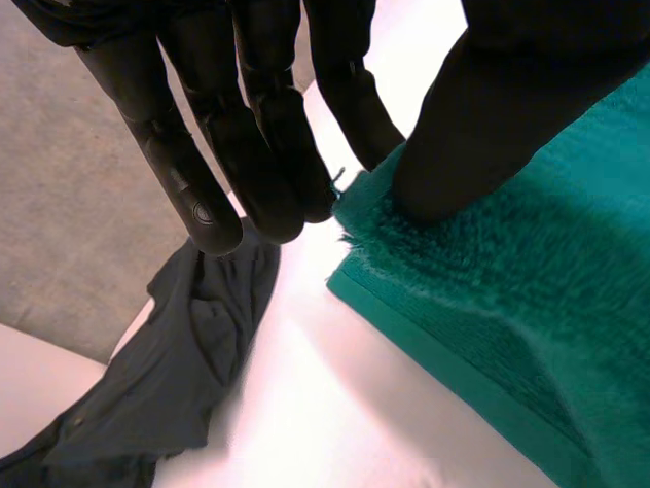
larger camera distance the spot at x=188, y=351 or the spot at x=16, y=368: the spot at x=16, y=368
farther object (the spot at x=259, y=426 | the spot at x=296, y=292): the spot at x=296, y=292
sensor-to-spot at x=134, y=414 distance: 29 cm
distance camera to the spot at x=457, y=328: 22 cm
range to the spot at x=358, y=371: 25 cm
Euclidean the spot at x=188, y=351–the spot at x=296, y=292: 10 cm
